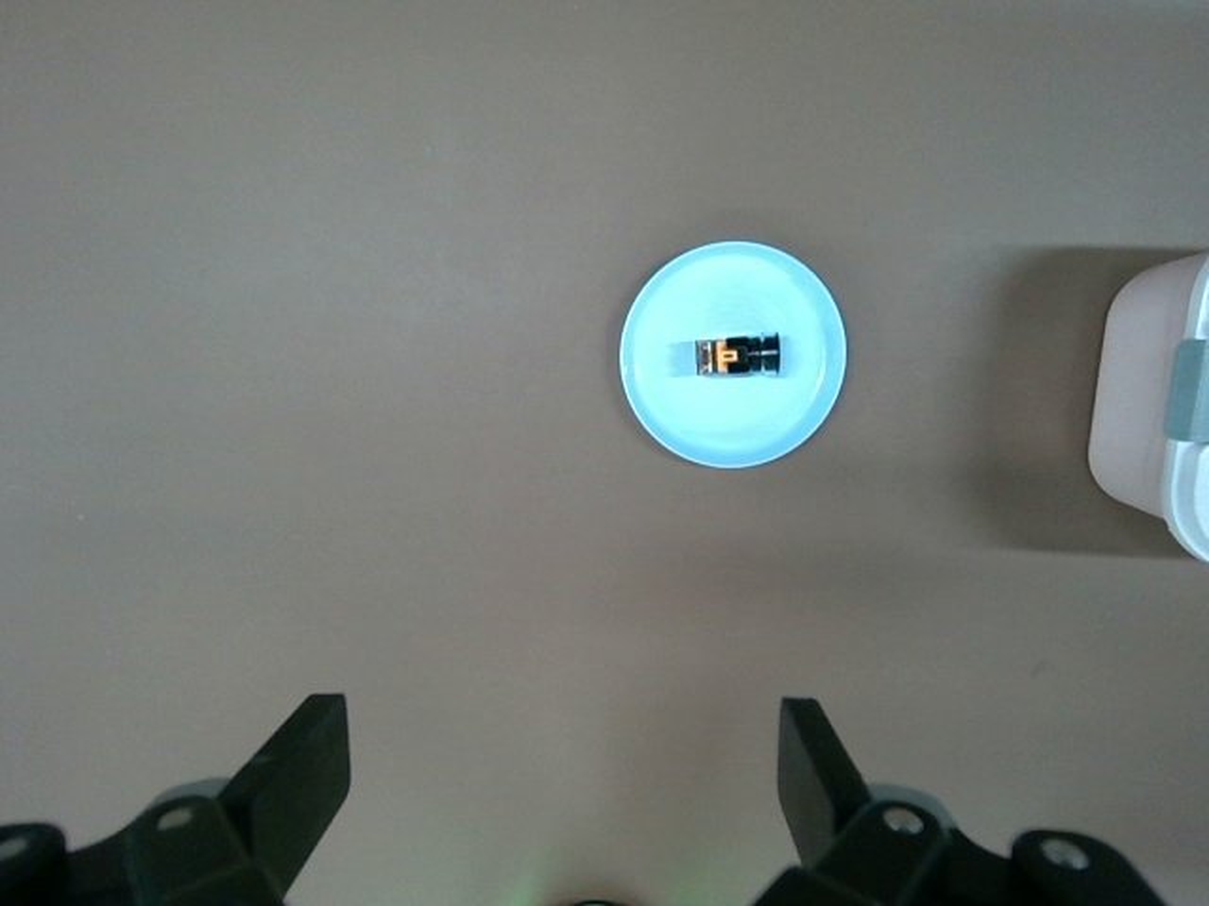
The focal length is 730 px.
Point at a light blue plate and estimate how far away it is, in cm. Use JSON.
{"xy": [720, 291], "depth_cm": 60.8}
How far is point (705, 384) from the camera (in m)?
0.621
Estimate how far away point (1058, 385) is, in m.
0.614
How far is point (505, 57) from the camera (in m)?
0.596
